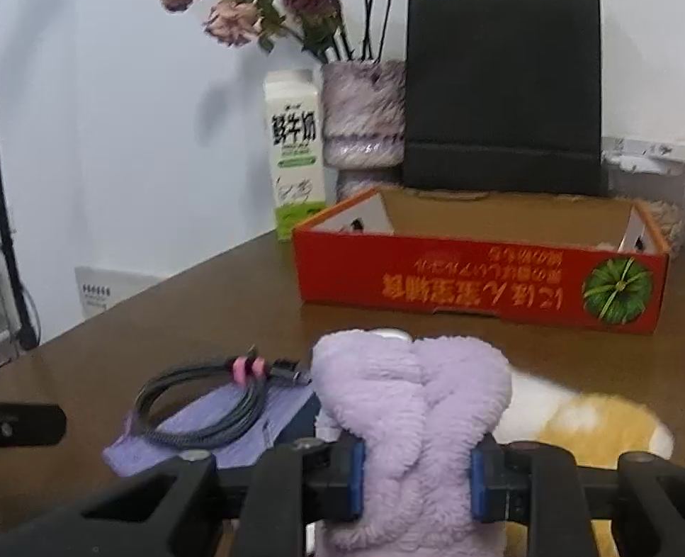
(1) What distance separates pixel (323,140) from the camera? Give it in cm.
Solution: 70.7 cm.
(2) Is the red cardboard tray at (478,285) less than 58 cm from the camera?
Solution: Yes.
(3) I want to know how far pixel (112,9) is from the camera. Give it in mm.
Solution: 985 mm.
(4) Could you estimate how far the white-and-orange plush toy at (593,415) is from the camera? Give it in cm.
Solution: 19.6 cm.
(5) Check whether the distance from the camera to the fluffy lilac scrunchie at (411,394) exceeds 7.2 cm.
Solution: Yes.
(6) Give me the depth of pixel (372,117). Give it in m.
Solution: 0.667 m.
